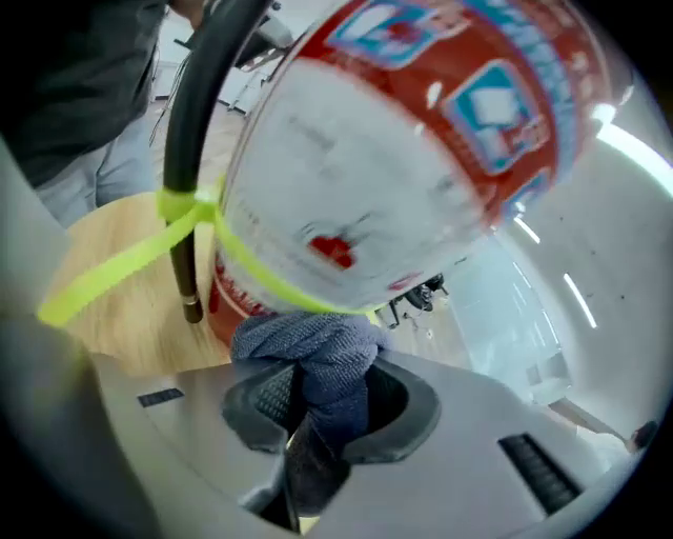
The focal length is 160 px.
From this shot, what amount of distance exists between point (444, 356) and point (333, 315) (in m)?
3.15

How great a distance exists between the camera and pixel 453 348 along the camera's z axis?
2.62 meters

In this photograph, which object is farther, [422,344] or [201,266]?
[422,344]

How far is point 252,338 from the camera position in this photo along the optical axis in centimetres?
7.9

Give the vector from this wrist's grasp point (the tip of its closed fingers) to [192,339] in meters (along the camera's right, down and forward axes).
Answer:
(-0.144, 0.024, 0.021)

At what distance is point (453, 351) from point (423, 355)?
1616mm

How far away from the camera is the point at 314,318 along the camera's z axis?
80 millimetres

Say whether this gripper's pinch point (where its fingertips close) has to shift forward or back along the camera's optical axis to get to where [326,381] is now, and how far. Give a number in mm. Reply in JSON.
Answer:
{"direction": "back", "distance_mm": 38}

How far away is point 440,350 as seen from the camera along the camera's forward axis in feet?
7.16

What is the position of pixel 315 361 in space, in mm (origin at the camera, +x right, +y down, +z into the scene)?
(-9, 47, 72)

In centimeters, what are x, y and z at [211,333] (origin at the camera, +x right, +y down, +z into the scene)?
(-13.7, 7.4, 14.6)

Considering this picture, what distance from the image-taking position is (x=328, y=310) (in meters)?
0.08

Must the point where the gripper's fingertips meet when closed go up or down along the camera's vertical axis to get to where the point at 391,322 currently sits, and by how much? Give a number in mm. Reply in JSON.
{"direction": "down", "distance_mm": 573}

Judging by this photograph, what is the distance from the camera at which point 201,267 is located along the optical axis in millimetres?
177

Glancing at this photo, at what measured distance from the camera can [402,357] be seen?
7.9cm

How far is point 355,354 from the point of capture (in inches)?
2.87

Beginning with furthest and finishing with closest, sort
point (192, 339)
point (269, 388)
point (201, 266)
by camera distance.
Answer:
point (201, 266) → point (192, 339) → point (269, 388)

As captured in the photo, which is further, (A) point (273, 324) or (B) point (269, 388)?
(A) point (273, 324)

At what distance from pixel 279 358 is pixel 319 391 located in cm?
2.7

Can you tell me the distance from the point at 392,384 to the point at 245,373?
7.0 centimetres

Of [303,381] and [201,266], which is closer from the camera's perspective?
[303,381]

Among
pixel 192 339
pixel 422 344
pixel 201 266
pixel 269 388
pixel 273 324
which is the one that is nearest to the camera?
pixel 269 388

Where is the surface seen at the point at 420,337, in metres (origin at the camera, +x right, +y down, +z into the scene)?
(1.192, 0.971, 1.947)

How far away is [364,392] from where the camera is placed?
70mm

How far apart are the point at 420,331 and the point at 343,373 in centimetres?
248.9

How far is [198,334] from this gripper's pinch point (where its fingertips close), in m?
0.14
